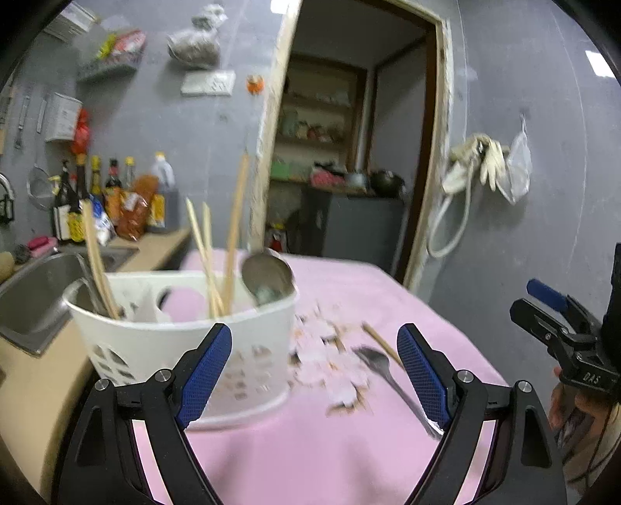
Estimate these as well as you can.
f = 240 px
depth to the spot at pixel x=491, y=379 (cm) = 23.8
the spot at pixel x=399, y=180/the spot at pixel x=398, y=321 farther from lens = spot at pixel x=399, y=180
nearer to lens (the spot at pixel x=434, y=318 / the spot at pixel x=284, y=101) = spot at pixel x=434, y=318
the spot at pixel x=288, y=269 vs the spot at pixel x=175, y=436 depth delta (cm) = 13.2
